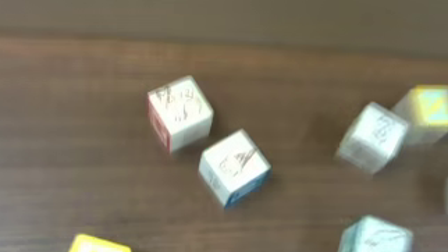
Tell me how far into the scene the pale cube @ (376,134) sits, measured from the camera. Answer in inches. The pale cube @ (376,134) lies at roughly 11.6 in from the camera.
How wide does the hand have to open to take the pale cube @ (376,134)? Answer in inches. The span of the pale cube @ (376,134) from edge to edge is 1.4 in.
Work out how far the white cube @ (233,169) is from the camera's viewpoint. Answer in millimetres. From where the picture was taken, the white cube @ (233,169) is about 271 mm away.
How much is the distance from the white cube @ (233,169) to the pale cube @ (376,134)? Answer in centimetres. Straight-line distance, the white cube @ (233,169) to the pale cube @ (376,134): 9.9 cm.
